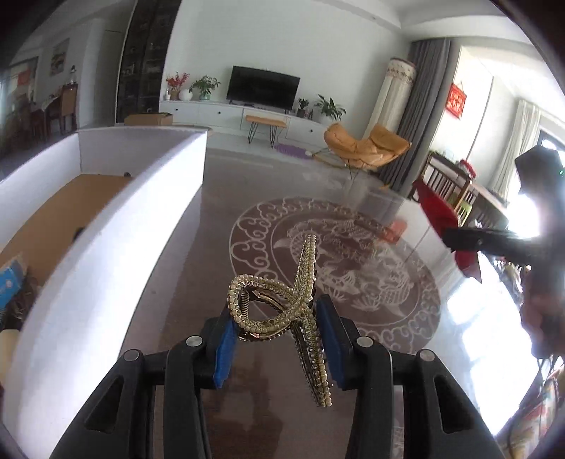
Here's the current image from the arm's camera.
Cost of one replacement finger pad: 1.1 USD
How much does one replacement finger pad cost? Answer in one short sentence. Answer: One replacement finger pad costs 1.1 USD.
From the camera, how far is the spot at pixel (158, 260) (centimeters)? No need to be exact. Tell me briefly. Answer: Depth: 21 cm.
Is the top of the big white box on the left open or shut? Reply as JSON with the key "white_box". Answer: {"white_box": "open"}
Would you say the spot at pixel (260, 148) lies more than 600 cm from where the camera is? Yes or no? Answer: No.
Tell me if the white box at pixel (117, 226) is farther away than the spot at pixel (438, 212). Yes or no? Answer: No.
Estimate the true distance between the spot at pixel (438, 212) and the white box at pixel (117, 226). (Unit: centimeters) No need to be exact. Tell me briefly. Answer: Looks like 26 cm.
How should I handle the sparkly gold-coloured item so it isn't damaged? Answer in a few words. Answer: Grip gently, don't bend or scrape it
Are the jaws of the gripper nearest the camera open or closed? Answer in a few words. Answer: Partly open, not fully closed
